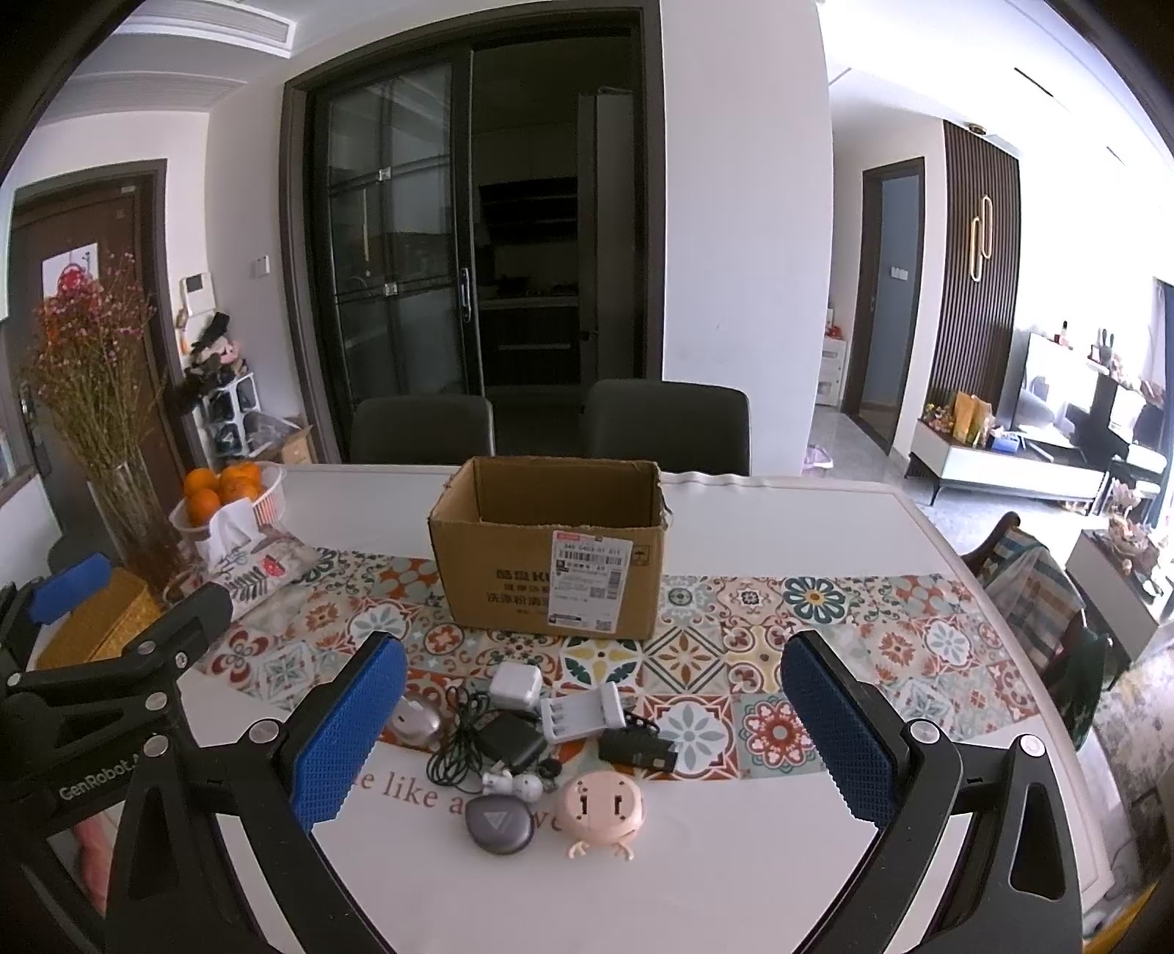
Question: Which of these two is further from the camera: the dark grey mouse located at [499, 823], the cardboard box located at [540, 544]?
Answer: cardboard box

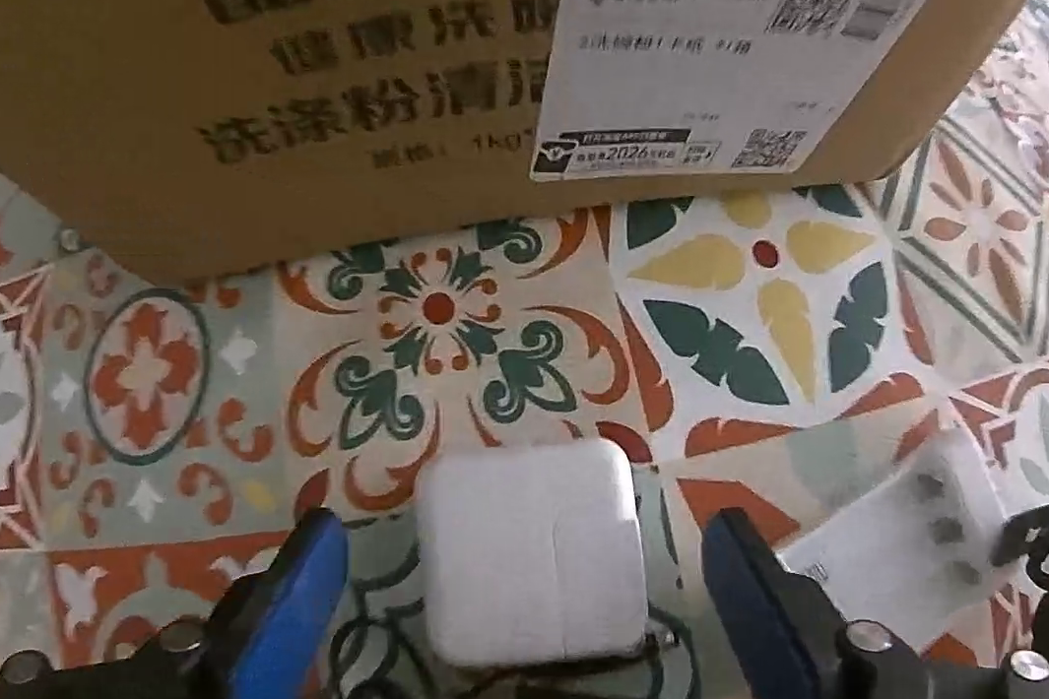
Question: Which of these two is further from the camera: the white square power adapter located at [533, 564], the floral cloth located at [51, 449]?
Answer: floral cloth

